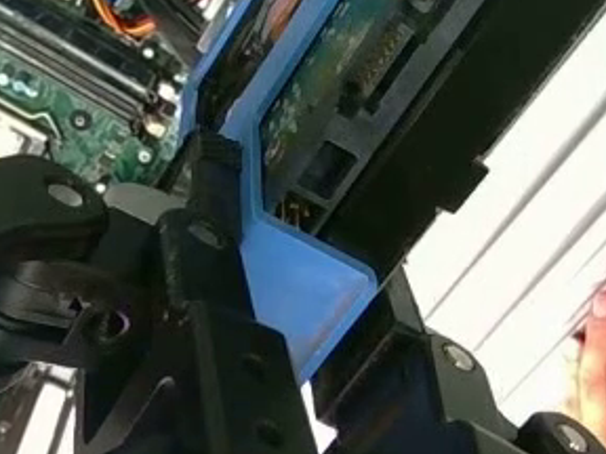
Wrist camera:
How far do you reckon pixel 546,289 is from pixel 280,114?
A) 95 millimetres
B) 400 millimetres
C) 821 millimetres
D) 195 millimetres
B
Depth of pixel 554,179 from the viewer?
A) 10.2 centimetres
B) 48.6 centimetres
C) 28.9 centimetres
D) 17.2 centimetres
B
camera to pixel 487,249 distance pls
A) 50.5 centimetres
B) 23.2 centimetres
A
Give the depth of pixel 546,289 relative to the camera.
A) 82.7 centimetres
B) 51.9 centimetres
B
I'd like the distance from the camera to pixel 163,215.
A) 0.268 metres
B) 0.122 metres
B
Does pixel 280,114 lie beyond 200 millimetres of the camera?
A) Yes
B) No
B
